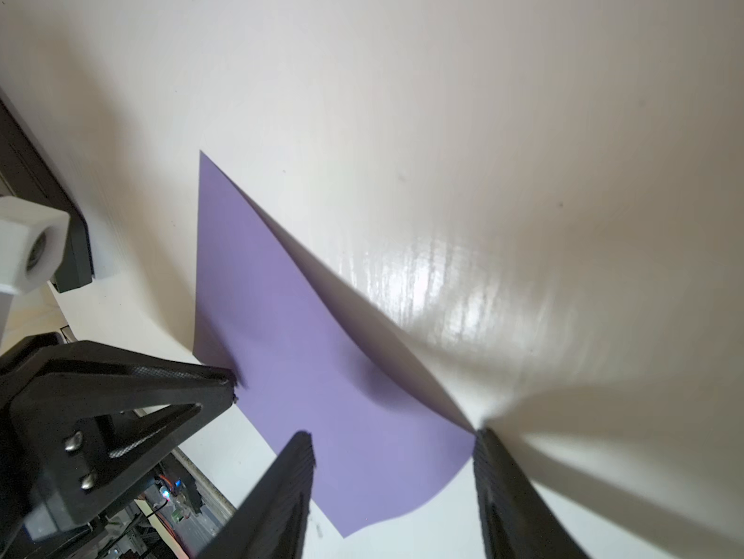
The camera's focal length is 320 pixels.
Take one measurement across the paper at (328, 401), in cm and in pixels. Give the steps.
Actual span ≈ 14.1 cm
Edges: (197, 264), (424, 502)
Apparent span = sqrt((424 - 197)^2 + (502 - 264)^2) = 329 px
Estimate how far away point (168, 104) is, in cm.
11.6
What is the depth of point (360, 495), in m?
0.149
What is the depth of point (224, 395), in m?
0.173
